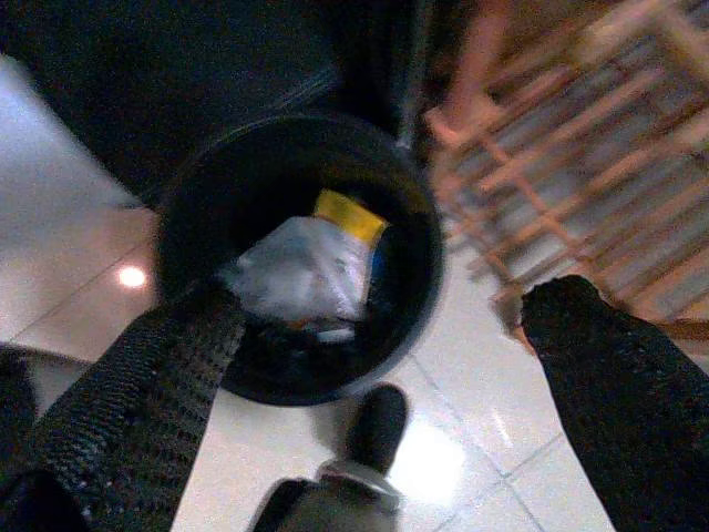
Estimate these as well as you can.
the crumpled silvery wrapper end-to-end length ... 16.9 centimetres
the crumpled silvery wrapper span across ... 11.6 centimetres
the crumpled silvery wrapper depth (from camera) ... 50.5 centimetres
